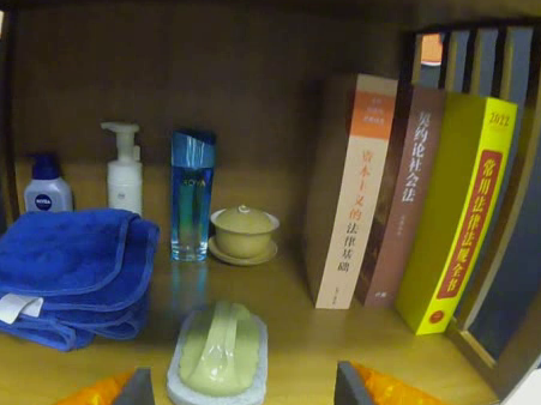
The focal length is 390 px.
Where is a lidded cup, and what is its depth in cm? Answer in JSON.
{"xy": [244, 231], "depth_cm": 46.6}
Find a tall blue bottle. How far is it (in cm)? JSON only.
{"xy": [190, 194], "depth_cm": 47.0}
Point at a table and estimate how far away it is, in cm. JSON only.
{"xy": [304, 349], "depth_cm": 35.0}
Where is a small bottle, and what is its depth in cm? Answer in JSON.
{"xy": [48, 187], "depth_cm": 46.4}
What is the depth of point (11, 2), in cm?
34.3
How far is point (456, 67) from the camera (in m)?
0.377
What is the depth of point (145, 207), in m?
0.531
